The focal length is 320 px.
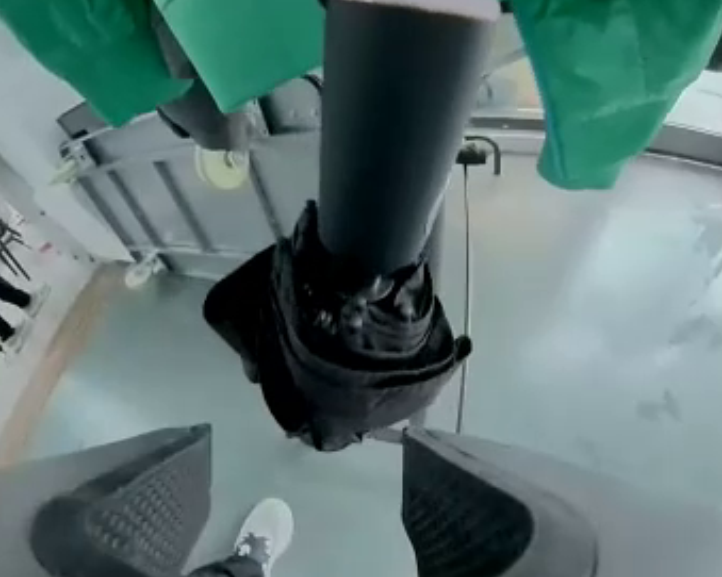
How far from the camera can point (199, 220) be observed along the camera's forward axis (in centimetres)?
95.6

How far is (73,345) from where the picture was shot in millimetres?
1115

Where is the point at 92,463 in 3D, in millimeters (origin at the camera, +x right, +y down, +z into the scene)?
(-61, 42, 54)

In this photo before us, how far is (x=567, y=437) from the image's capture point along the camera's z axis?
638 mm

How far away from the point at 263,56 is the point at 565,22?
179 millimetres

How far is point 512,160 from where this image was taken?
1.179 meters

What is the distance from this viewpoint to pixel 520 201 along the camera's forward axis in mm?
1054

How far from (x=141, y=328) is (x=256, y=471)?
2.551ft

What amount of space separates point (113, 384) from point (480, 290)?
129.9cm

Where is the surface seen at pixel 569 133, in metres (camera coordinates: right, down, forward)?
(0.170, -0.120, 0.225)

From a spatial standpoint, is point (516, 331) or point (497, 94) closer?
point (516, 331)

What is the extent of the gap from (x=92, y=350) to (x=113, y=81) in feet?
4.455

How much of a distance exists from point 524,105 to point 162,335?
167.4cm

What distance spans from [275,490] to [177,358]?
577 mm

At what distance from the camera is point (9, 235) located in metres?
1.317

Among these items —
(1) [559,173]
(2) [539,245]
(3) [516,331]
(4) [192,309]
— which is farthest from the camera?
(4) [192,309]

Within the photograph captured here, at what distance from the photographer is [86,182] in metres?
0.974

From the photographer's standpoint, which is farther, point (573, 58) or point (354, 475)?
point (354, 475)

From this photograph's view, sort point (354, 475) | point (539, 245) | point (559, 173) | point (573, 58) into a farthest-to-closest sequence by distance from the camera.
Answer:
point (539, 245)
point (354, 475)
point (559, 173)
point (573, 58)

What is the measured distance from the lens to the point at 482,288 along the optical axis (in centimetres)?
88.7

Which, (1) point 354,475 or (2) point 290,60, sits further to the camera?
(1) point 354,475

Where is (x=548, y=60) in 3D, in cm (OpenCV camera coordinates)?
(12.8, -14.6, 17.3)

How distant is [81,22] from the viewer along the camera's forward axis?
0.457 feet
